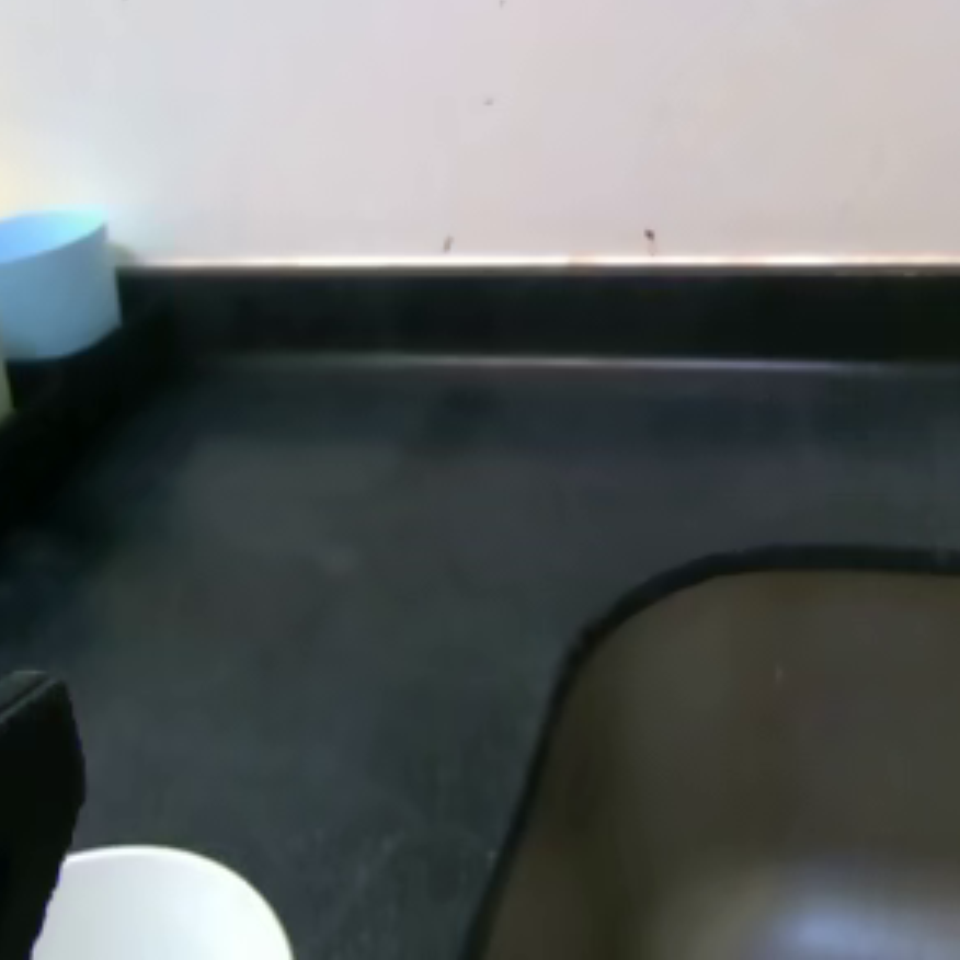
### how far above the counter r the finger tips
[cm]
~16 cm.

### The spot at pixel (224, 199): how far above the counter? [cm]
~7 cm.

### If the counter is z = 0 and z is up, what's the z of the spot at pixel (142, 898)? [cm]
~7 cm.

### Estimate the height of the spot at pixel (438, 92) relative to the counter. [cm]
~12 cm.

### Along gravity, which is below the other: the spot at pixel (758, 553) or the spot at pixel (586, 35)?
The spot at pixel (758, 553).

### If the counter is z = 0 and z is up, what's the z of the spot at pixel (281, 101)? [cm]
~12 cm.

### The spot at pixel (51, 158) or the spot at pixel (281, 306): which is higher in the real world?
The spot at pixel (51, 158).

